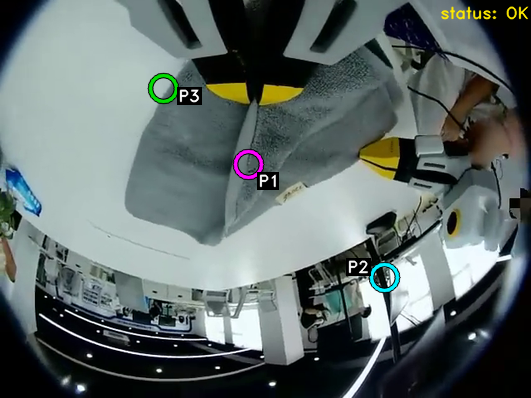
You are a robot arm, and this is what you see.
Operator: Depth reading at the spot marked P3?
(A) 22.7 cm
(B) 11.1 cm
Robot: B
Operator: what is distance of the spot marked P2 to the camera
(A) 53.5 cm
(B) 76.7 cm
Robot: A
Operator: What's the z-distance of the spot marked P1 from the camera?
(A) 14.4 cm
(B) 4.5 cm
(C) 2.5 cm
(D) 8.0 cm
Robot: A
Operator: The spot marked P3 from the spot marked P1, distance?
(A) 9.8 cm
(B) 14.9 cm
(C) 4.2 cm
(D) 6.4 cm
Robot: A
